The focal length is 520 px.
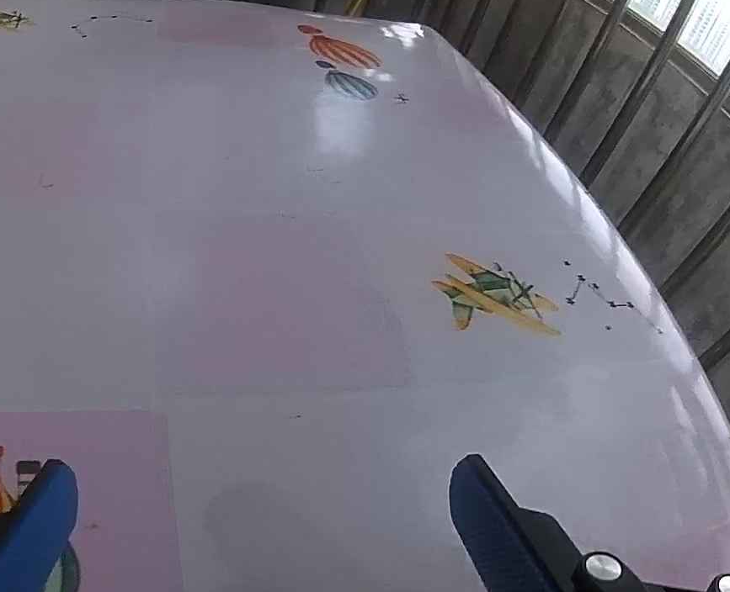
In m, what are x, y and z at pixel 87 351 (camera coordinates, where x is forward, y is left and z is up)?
(0.156, 0.093, -0.018)

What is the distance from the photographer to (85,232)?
18.8 centimetres

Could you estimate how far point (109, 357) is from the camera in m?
0.157

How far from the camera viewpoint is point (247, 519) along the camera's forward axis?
14.1 centimetres

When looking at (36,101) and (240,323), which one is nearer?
(240,323)

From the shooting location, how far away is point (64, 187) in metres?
0.201

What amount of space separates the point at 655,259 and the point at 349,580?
985mm

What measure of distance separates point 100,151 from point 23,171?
40 millimetres

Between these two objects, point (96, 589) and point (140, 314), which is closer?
point (96, 589)

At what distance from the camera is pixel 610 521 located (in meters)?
0.188

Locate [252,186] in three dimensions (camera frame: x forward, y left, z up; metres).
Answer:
(0.242, 0.053, 0.054)

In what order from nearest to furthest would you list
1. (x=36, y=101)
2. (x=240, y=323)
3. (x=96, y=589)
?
(x=96, y=589) < (x=240, y=323) < (x=36, y=101)

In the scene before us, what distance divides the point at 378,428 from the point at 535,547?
3.99 inches

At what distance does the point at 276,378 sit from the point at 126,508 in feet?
0.226

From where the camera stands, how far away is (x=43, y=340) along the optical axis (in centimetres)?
15.1

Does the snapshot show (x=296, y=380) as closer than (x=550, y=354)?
Yes

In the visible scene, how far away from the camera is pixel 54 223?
18.6cm

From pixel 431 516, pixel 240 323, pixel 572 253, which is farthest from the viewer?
pixel 572 253

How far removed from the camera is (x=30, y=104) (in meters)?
0.233

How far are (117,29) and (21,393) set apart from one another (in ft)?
1.035

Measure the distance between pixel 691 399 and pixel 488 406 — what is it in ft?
0.533

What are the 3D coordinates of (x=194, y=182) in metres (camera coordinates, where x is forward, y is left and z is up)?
(0.231, 0.079, 0.055)

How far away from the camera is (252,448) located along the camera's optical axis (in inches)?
6.17
